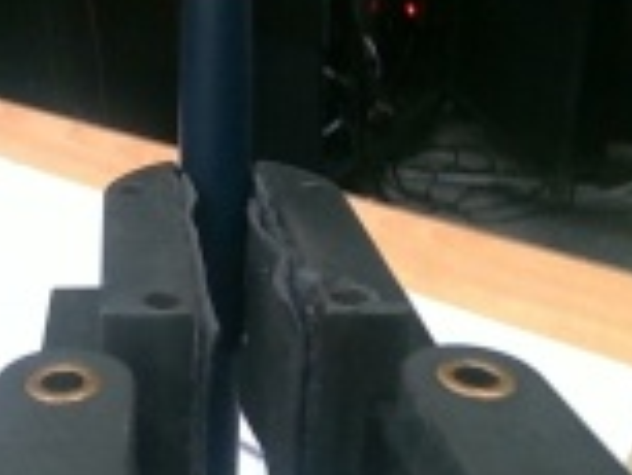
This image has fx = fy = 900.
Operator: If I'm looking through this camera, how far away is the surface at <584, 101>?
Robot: 175 cm
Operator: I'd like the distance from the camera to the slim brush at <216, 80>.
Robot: 9 cm
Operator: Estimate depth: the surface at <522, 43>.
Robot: 174 cm
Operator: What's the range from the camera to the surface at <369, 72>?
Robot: 189 cm
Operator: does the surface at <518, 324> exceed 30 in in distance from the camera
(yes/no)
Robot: No
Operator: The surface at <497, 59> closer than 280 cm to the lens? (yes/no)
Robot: Yes
